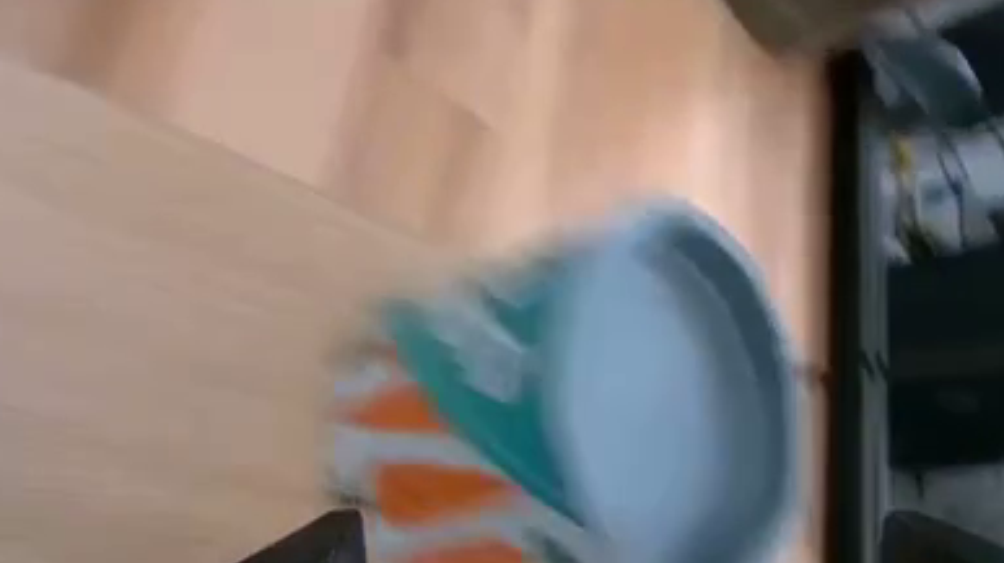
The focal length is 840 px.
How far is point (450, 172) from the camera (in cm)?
23.5
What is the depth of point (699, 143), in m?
0.331
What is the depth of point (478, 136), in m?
0.245
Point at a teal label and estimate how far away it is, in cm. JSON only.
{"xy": [468, 338], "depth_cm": 12.8}
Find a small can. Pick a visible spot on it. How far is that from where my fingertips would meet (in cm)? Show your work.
Where the fingertips would meet: at (638, 541), depth: about 10.9 cm
Small can: at (566, 421), depth: about 11.6 cm
Forward = object depth - fingertip depth = 11.6 - 10.9 = 0.7 cm
Right of the fingertips: about -0.9 cm
Down from the fingertips: about -1.5 cm
Total distance = sqrt(forward^2 + right^2 + down^2) = sqrt(0.7^2 + (-0.9)^2 + (-1.5)^2) = 1.9 cm
